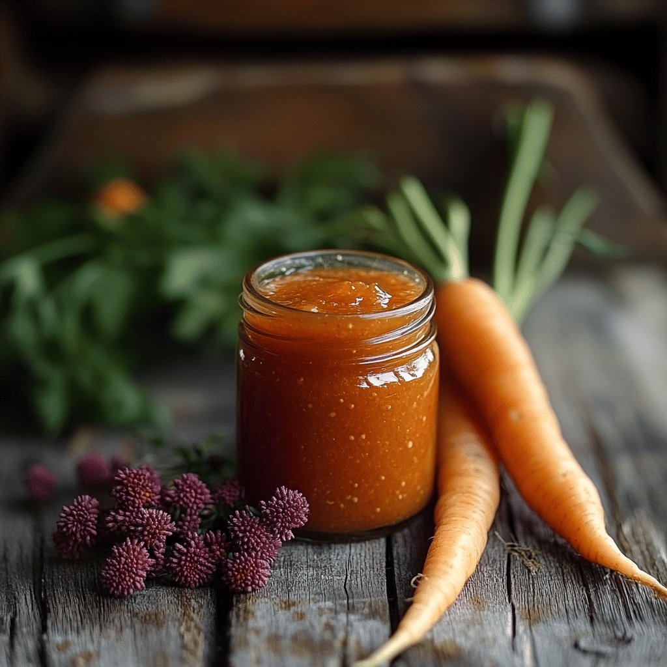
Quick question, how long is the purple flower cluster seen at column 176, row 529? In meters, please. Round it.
0.07 meters
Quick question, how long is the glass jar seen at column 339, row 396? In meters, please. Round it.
0.09 meters
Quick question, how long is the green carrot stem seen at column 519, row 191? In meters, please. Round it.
0.09 meters
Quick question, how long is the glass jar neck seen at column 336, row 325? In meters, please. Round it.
0.06 meters
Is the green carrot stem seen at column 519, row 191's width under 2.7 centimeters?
Yep
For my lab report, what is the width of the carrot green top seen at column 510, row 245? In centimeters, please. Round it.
9 centimeters
